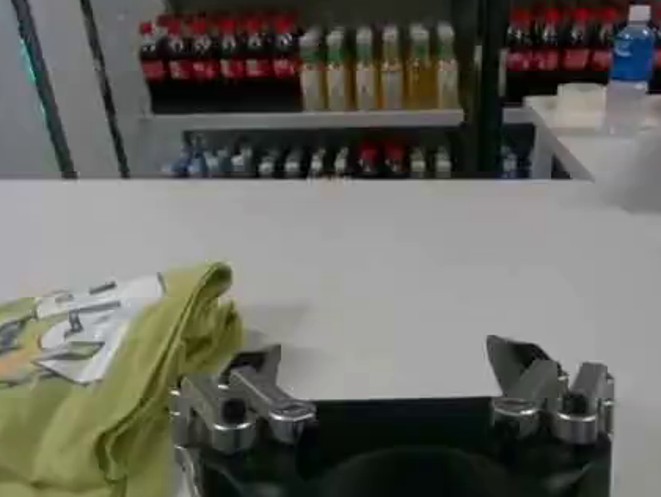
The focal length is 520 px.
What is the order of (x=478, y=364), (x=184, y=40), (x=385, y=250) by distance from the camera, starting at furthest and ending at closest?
1. (x=184, y=40)
2. (x=385, y=250)
3. (x=478, y=364)

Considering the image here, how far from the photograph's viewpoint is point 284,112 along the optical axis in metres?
1.40

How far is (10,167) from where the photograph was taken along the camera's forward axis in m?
2.31

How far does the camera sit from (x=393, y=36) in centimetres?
132.5

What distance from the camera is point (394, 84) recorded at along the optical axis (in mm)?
1356

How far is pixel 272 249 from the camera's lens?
0.55 meters

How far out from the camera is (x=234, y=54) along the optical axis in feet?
4.56

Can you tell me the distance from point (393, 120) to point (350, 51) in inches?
8.53

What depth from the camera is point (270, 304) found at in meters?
0.46

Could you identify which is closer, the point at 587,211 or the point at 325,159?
the point at 587,211

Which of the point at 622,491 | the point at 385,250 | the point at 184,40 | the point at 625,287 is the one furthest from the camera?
the point at 184,40

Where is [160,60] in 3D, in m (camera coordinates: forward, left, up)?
(1.427, 0.451, 0.503)

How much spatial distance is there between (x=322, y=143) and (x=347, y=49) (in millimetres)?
333

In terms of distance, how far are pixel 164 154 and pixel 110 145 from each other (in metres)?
0.70

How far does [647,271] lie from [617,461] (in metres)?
0.24

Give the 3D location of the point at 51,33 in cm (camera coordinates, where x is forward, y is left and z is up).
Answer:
(203.8, 105.1, 80.9)

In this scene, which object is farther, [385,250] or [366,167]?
[366,167]

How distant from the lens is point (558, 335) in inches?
15.16

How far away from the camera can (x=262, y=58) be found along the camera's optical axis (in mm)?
1386

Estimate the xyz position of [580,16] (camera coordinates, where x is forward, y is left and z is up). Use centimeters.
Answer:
(126.2, -63.6, 59.0)

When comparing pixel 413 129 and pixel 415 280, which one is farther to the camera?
pixel 413 129

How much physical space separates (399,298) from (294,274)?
0.11m

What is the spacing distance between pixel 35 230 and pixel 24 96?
6.048ft
